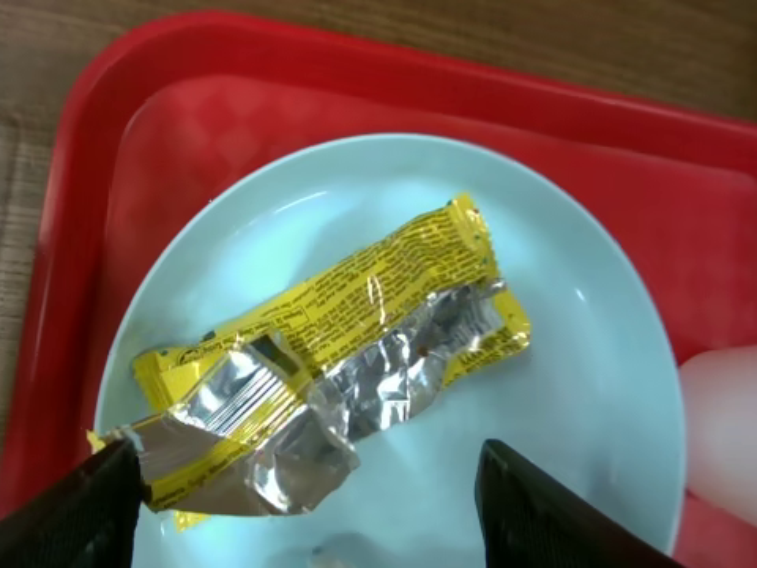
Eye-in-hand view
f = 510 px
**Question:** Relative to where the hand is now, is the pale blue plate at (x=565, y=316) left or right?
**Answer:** right

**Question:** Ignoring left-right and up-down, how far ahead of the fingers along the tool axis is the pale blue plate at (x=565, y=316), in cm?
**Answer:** 8.8

